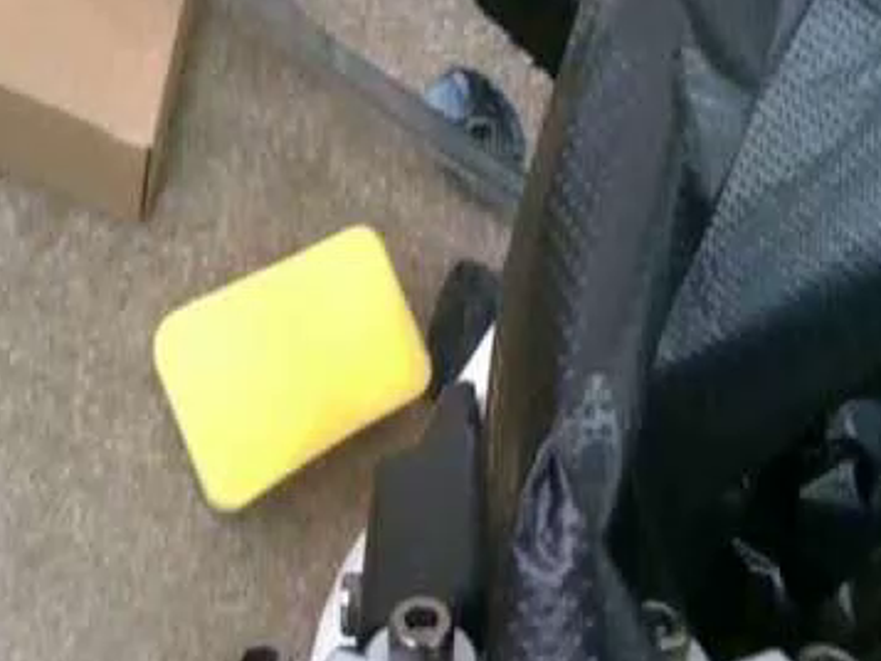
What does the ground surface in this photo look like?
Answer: It is a beige, speckled surface resembling carpet.
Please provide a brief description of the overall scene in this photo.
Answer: A yellow, rounded rectangular object appears over a beige, speckled surface, with part of a brown box in the upper left corner. Dark, textured material and parts of a gripper occupy much of the right side and the bottom of the view.
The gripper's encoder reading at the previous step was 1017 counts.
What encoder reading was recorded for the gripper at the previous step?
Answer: 1017 counts
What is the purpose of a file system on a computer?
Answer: A file system organises how data is stored, named and retrieved on a storage device.
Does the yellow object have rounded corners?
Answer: Yes, it does.
